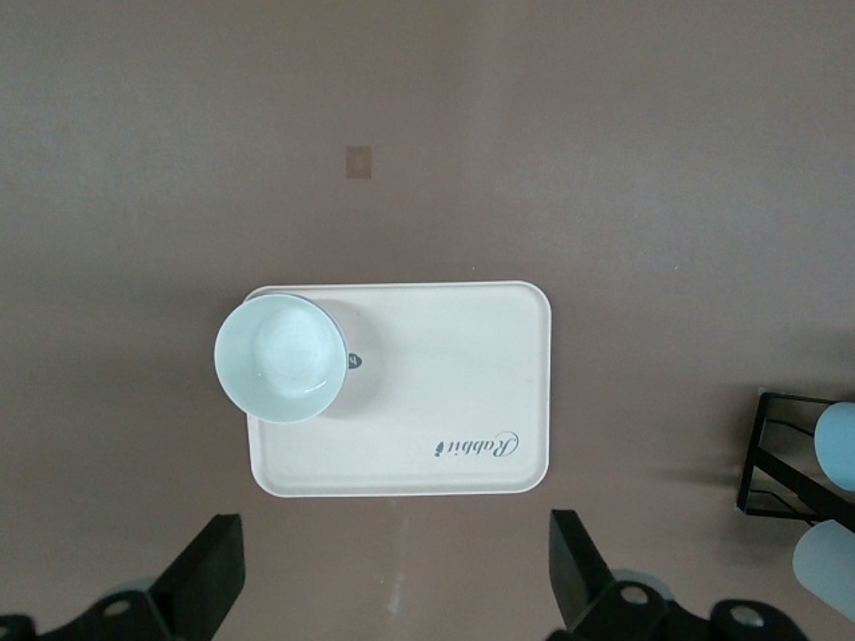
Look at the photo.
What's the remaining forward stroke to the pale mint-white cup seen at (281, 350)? ~34.2 cm
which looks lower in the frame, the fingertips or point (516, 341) The fingertips
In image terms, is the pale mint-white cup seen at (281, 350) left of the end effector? Yes
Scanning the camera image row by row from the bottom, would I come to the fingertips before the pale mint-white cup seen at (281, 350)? Yes
